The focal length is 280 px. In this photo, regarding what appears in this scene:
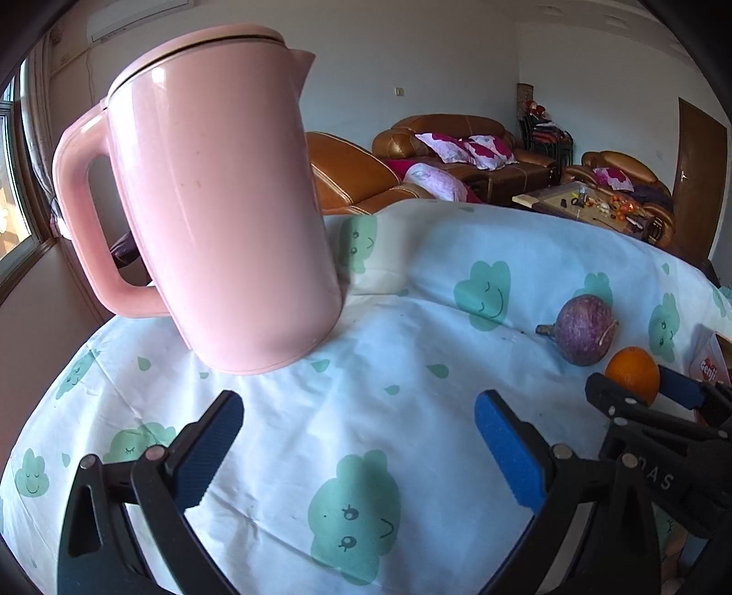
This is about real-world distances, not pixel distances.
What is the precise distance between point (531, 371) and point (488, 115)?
390.0 cm

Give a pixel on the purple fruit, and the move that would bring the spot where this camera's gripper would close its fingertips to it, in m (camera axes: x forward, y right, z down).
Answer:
(583, 330), offset (0.002, 0.141, -0.024)

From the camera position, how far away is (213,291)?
149 millimetres

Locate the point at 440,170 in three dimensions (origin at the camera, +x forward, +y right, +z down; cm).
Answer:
(113.9, 38.4, -66.1)

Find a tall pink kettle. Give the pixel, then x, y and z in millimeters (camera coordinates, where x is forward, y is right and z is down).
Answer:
(220, 206), at (122, -69, -54)

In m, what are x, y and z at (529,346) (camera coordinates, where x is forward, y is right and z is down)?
(0.169, 0.120, 0.023)

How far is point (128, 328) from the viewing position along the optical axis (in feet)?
0.636

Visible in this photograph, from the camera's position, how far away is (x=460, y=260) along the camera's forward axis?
20.4 cm

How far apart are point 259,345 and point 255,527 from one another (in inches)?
4.48

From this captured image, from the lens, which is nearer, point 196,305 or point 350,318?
point 196,305

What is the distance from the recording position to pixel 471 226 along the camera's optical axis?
0.204m

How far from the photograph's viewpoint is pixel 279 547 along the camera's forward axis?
0.311ft

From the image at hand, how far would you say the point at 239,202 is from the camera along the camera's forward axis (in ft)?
0.416

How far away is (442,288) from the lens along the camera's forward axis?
0.683 ft

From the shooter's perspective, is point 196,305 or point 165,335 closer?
point 196,305

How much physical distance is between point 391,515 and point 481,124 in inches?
135.95

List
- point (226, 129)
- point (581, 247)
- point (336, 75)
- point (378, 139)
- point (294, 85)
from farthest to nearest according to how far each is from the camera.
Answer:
point (378, 139) → point (336, 75) → point (581, 247) → point (294, 85) → point (226, 129)

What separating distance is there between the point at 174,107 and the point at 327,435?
185mm

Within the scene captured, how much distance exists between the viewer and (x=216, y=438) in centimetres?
8.0
